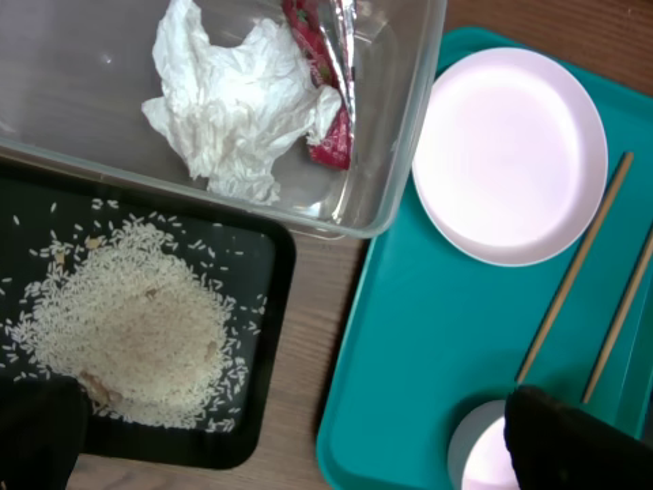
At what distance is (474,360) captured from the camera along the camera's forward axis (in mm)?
405

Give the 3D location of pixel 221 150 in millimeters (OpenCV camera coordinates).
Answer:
(-78, -70, 322)

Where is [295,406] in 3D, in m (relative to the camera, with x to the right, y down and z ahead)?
(-0.026, 0.135, 0.368)

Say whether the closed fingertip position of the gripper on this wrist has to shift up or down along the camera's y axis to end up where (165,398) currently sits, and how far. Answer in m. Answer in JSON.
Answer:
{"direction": "down", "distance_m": 0.087}

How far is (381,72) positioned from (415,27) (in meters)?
0.08

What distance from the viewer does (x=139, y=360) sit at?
1.100 feet

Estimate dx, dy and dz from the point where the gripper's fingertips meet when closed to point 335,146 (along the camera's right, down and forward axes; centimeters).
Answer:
(1.3, -10.8, 23.8)

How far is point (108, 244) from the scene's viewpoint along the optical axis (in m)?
0.33

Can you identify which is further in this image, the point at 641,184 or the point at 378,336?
the point at 641,184

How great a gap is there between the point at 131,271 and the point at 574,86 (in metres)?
0.41

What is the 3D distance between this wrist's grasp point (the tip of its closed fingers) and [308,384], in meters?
0.29

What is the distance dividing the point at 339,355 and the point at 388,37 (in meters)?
0.27

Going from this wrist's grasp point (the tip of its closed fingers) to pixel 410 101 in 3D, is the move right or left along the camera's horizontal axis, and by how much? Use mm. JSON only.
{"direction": "right", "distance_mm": 59}

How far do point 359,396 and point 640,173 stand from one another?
34.5 centimetres

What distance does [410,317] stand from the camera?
0.39 meters

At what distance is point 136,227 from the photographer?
0.33 m

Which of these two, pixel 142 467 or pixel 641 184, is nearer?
pixel 142 467

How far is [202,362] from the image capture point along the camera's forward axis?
34.7 centimetres

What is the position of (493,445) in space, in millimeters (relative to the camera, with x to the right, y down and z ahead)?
(144, 175, 392)

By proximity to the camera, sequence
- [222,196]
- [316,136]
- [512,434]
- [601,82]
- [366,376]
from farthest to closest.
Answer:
[601,82] > [366,376] > [316,136] > [222,196] > [512,434]

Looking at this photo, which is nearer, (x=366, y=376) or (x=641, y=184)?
(x=366, y=376)

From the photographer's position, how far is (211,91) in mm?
317

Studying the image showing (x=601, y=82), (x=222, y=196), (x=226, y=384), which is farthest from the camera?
(x=601, y=82)

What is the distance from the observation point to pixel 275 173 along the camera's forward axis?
1.168 feet

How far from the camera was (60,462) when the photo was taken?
0.270ft

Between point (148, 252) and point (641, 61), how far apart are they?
0.49 metres

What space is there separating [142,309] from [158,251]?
0.155 feet
